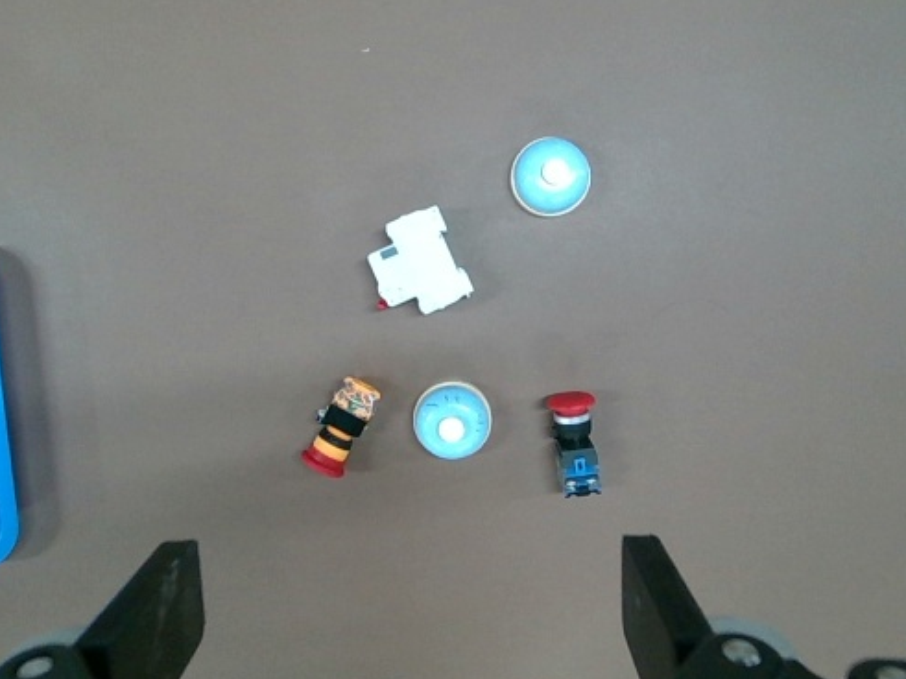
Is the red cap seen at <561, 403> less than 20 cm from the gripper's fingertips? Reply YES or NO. NO
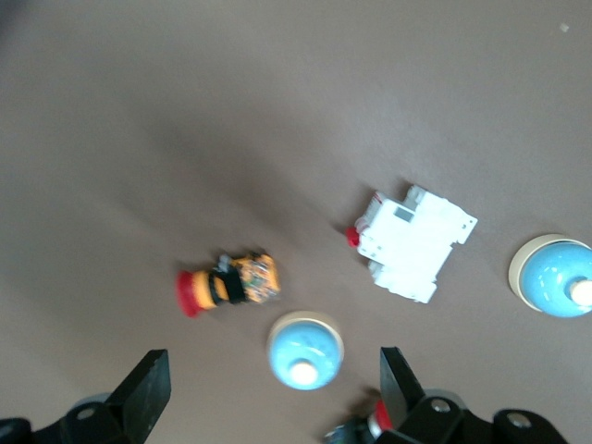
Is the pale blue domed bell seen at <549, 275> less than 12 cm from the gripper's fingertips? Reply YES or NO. NO
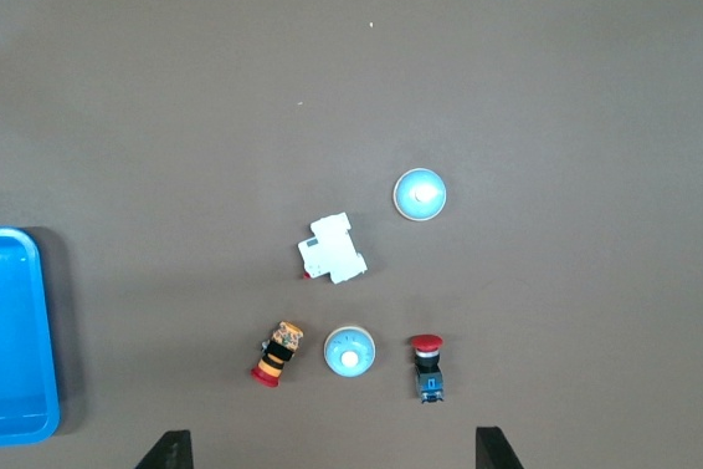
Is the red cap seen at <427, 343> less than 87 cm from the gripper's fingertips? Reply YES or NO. YES
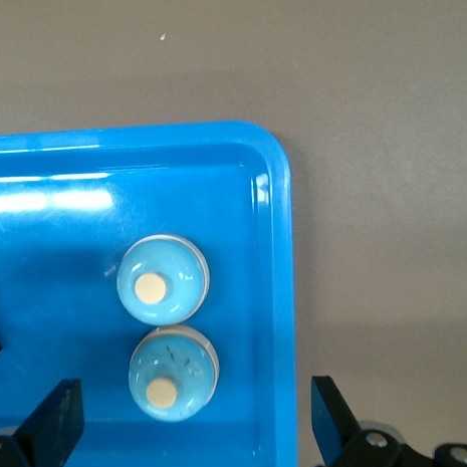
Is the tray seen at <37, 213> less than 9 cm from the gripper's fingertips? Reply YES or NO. NO
